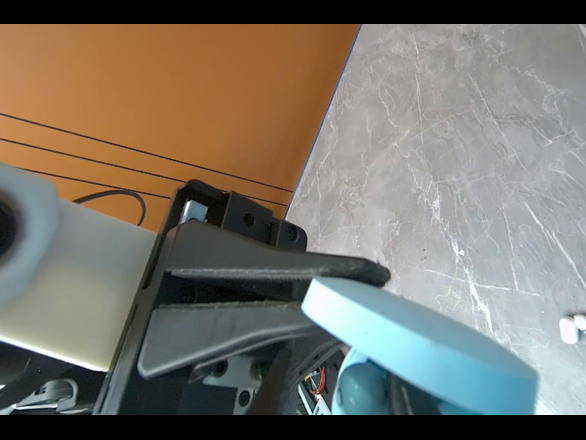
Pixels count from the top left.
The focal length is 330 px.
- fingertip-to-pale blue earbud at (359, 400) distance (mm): 10
